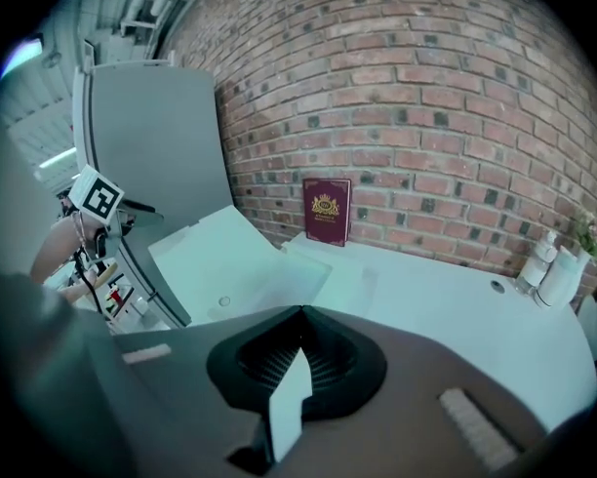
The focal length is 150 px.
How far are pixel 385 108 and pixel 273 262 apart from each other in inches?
20.89

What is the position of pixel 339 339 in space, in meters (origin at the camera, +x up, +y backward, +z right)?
(-0.054, -0.068, 0.022)

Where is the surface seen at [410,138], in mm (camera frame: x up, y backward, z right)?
(253, -267, 281)

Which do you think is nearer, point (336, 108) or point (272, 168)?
point (336, 108)

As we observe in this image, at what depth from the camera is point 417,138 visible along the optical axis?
0.841ft

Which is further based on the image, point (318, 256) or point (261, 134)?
point (261, 134)

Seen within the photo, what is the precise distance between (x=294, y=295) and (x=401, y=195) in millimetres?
393

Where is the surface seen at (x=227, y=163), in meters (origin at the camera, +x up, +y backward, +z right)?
(0.385, -0.664, -0.366)

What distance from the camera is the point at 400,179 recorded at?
1.093 ft

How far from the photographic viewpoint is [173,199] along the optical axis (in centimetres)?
43.6

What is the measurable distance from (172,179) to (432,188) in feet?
2.703

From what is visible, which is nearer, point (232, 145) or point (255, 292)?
point (255, 292)

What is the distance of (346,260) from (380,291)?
11.2 centimetres

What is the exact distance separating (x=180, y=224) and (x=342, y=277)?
23.44 inches

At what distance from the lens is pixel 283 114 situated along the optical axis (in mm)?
405

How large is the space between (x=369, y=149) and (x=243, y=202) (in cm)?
62.8

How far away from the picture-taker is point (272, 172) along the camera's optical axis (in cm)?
55.0

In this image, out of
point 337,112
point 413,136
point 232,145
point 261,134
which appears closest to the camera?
point 413,136

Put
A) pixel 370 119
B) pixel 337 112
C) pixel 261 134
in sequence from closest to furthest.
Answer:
pixel 370 119, pixel 337 112, pixel 261 134

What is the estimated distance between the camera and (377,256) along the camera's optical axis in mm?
424

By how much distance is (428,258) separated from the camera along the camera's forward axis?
1.236 ft

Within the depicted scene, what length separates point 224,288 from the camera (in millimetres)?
359

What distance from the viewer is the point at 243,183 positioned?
67.1 cm
